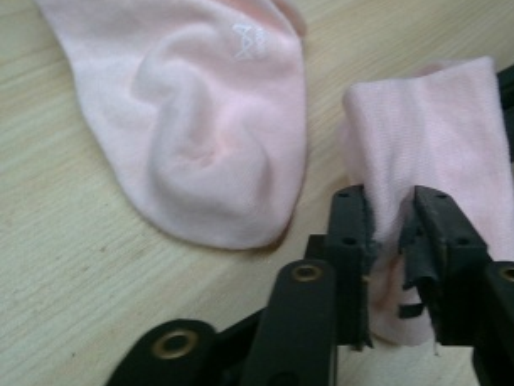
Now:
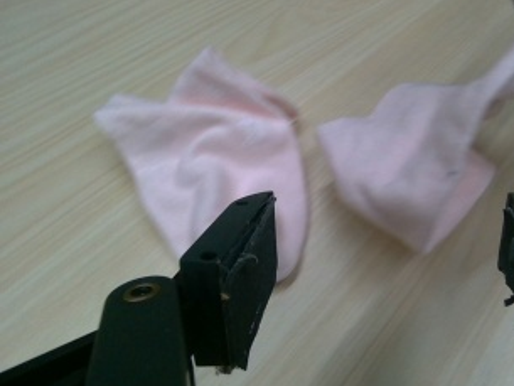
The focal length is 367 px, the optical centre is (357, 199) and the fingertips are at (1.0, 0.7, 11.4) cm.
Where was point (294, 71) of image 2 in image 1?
out of view
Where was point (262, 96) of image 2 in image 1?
out of view
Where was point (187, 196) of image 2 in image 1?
[149, 113]
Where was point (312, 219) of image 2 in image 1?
[309, 173]
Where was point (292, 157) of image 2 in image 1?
[295, 88]
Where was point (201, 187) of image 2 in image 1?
[170, 105]
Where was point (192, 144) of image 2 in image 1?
[164, 41]
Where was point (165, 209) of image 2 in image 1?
[115, 125]
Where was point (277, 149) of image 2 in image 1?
[278, 73]
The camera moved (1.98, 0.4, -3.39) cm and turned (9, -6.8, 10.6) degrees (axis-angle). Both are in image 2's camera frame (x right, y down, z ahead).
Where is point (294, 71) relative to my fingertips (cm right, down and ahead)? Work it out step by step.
Match in image 1: out of view, so can't triangulate
Depth ≈ 23.1 cm
Right of the camera = (x - centre x) * depth / focal length = (294 - 357) * 23.1 / 367 = -4.0 cm
Down from the camera = (y - centre y) * depth / focal length = (71 - 199) * 23.1 / 367 = -8.1 cm
Offset = (right, down, depth) - fingertips = (-4.0, -8.1, 23.1) - (1.0, 0.7, 11.4) = (-5.0, -8.8, 11.7) cm
Between the fingers? no
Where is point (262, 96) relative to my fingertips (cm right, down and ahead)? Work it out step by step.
Match in image 1: out of view, so can't triangulate
Depth ≈ 17.7 cm
Right of the camera = (x - centre x) * depth / focal length = (262 - 357) * 17.7 / 367 = -4.6 cm
Down from the camera = (y - centre y) * depth / focal length = (96 - 199) * 17.7 / 367 = -5.0 cm
Offset = (right, down, depth) - fingertips = (-4.6, -5.0, 17.7) - (1.0, 0.7, 11.4) = (-5.6, -5.7, 6.3) cm
Between the fingers? no
